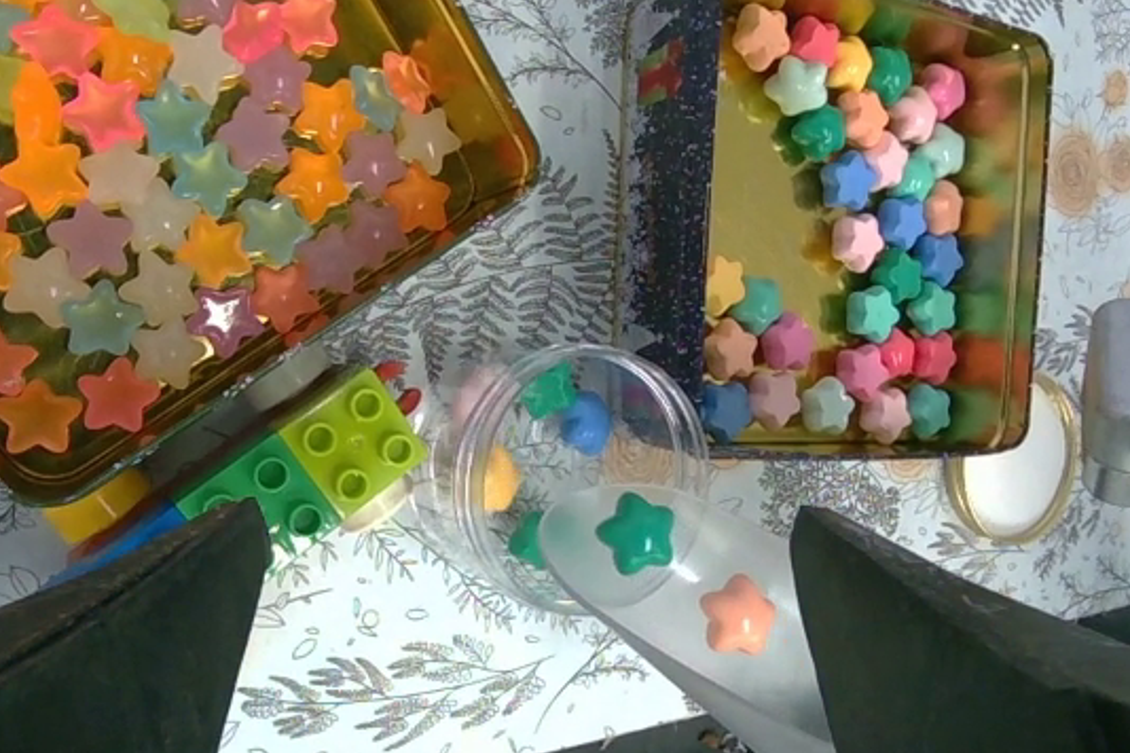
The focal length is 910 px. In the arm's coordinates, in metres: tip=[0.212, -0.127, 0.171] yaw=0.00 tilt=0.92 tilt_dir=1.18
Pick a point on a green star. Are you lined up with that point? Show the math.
Green star: at (635, 529)
Going straight down, the gripper lands at: (336, 462)
Offset right in the picture ≈ 0.075 m
Offset up in the picture ≈ -0.019 m
Picture right, in the arm's axes = (cos(yaw), sin(yaw)) = (cos(0.00), sin(0.00)) = (1.000, 0.000)
Picture up, in the arm's axes = (-sin(yaw), cos(yaw)) = (0.000, 1.000)
Move = offset right × picture right + offset up × picture up = 0.075 × (1.000, 0.000) + (-0.019) × (0.000, 1.000) = (0.075, -0.019) m
Target = tip + move = (0.212, -0.127) + (0.075, -0.019) = (0.287, -0.146) m
Distance to move = √(0.075² + (-0.019)²) = 0.077 m
Lined up (within 0.02 m)? 0.077 ≥ 0.02, so no
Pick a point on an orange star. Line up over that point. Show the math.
Orange star: at (737, 614)
Going straight down, the gripper lands at: (336, 462)
Offset right in the picture ≈ 0.093 m
Offset up in the picture ≈ -0.039 m
Picture right, in the arm's axes = (cos(yaw), sin(yaw)) = (cos(0.00), sin(0.00)) = (1.000, 0.000)
Picture up, in the arm's axes = (-sin(yaw), cos(yaw)) = (0.000, 1.000)
Move = offset right × picture right + offset up × picture up = 0.093 × (1.000, 0.000) + (-0.039) × (0.000, 1.000) = (0.093, -0.039) m
Target = tip + move = (0.212, -0.127) + (0.093, -0.039) = (0.305, -0.166) m
Distance to move = √(0.093² + (-0.039)²) = 0.101 m
Lined up to begin with (within 0.02 m)? 0.101 ≥ 0.02, so no
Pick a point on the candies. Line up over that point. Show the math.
Candies: at (855, 248)
Going straight down, the gripper lands at: (336, 462)
Offset right in the picture ≈ 0.222 m
Offset up in the picture ≈ 0.076 m
Picture right, in the arm's axes = (cos(yaw), sin(yaw)) = (cos(0.00), sin(0.00)) = (1.000, 0.000)
Picture up, in the arm's axes = (-sin(yaw), cos(yaw)) = (0.000, 1.000)
Move = offset right × picture right + offset up × picture up = 0.222 × (1.000, 0.000) + 0.076 × (0.000, 1.000) = (0.222, 0.076) m
Target = tip + move = (0.212, -0.127) + (0.222, 0.076) = (0.434, -0.051) m
Distance to move = √(0.222² + 0.076²) = 0.235 m
Lined up to begin with (within 0.02 m)? 0.235 ≥ 0.02, so no
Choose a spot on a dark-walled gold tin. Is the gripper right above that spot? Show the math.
Dark-walled gold tin: at (669, 127)
Going straight down, the gripper lands at: (336, 462)
Offset right in the picture ≈ 0.119 m
Offset up in the picture ≈ 0.109 m
Picture right, in the arm's axes = (cos(yaw), sin(yaw)) = (cos(0.00), sin(0.00)) = (1.000, 0.000)
Picture up, in the arm's axes = (-sin(yaw), cos(yaw)) = (0.000, 1.000)
Move = offset right × picture right + offset up × picture up = 0.119 × (1.000, 0.000) + 0.109 × (0.000, 1.000) = (0.119, 0.109) m
Target = tip + move = (0.212, -0.127) + (0.119, 0.109) = (0.331, -0.018) m
Distance to move = √(0.119² + 0.109²) = 0.161 m
Lined up (within 0.02 m)? 0.161 ≥ 0.02, so no
